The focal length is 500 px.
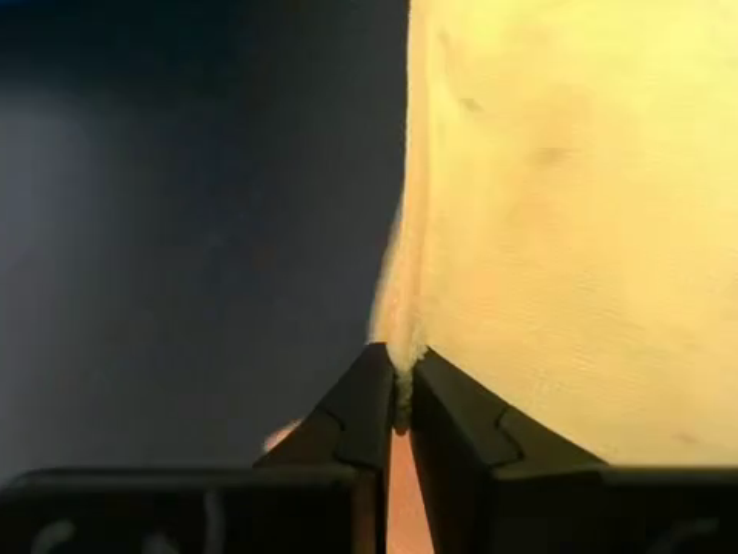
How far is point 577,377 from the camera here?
140mm

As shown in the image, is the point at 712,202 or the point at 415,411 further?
the point at 712,202

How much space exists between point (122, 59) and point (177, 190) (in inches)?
2.49

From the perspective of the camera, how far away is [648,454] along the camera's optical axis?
13.3 cm

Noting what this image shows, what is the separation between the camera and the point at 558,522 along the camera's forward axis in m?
0.044

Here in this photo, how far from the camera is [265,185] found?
16.5 cm

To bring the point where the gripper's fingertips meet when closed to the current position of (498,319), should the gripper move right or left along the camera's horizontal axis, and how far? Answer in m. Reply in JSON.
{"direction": "right", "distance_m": 0.031}

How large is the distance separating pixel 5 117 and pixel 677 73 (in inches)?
9.65

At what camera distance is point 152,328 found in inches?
6.49

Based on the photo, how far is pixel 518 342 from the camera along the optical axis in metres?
0.145

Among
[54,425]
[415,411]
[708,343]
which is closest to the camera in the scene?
[415,411]

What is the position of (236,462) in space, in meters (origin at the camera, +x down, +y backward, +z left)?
(0.057, -0.150, 0.041)

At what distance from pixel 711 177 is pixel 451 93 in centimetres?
7.9

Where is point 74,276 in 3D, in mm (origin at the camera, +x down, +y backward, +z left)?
(0, -176, 107)

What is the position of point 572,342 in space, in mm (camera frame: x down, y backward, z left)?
(19, -142, -58)

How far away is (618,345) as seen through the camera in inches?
5.50

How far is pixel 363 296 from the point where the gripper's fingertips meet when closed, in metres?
0.044

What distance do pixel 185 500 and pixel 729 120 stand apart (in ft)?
0.556

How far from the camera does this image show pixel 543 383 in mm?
142

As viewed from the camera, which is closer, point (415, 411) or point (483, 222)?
point (415, 411)

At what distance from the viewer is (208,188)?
0.557 feet

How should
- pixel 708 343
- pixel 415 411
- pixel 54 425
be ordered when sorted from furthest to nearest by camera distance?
1. pixel 54 425
2. pixel 708 343
3. pixel 415 411

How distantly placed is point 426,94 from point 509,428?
0.123 meters

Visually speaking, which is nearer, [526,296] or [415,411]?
[415,411]

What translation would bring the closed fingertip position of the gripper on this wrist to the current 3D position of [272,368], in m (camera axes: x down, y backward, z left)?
(0.008, -0.043, 0.037)

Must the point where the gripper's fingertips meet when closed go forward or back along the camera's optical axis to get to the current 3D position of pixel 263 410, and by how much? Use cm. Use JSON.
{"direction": "forward", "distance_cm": 4.1}

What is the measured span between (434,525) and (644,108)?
0.435 ft
